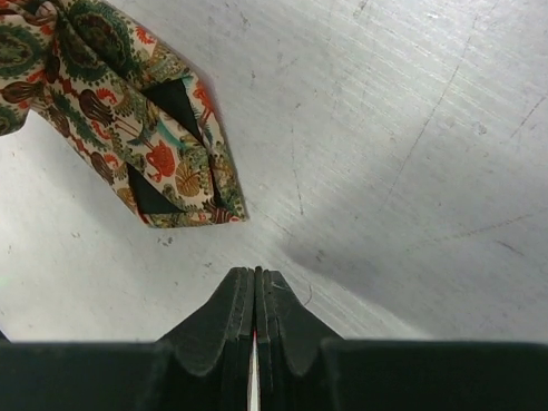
Between the point at (x=410, y=289) and the point at (x=139, y=205), the more distant from the lens is the point at (x=139, y=205).
Between the point at (x=329, y=41) and the point at (x=45, y=129), the more distant from the lens is the point at (x=45, y=129).
Between the point at (x=403, y=222) and the point at (x=248, y=164), the more distant from the lens is the point at (x=248, y=164).
The point at (x=142, y=336) is at a depth of 24.9 centimeters.
Going straight from the point at (x=45, y=129) to the point at (x=329, y=41) covers 16.8 centimeters.
